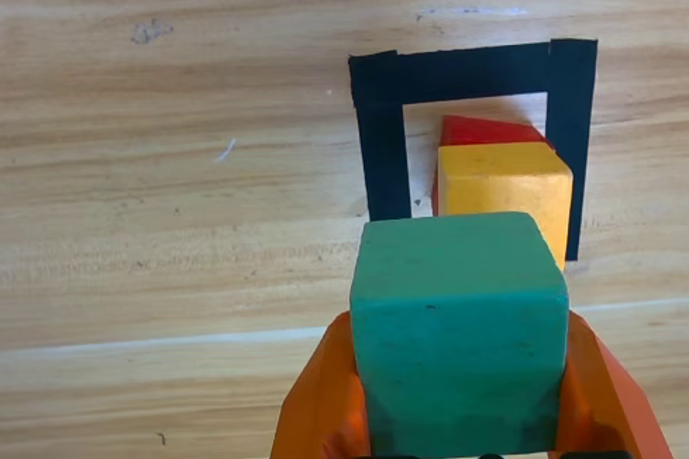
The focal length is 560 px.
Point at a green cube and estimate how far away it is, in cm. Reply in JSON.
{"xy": [460, 296], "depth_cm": 10.5}
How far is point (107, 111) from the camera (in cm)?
23.2
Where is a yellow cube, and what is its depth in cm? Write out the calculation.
Location: (498, 176)
Edges: (439, 195), (569, 207)
Size in the image = sqrt((569 - 439)**2 + (207 - 195)**2) = 131 px
True size ~ 4.2 cm
Depth = focal length * true size / size in the image = 560 * 4.2 / 131 = 18.0 cm
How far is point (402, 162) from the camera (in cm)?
24.9
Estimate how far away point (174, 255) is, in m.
0.27
